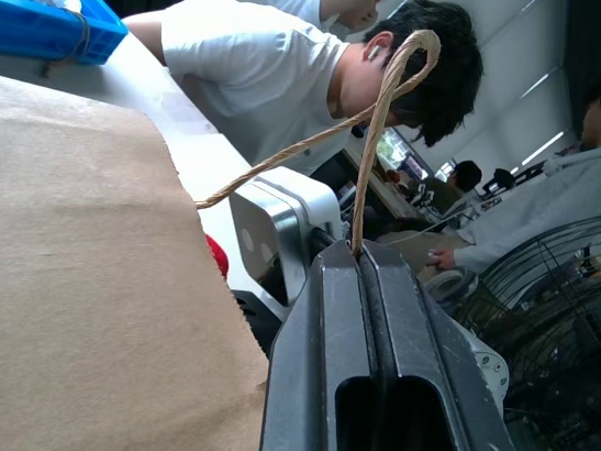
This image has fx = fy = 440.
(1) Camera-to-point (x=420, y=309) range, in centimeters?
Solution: About 7.0cm.
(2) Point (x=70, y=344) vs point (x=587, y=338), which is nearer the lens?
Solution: Point (x=70, y=344).
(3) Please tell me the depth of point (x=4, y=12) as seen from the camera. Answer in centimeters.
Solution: About 34.9cm.
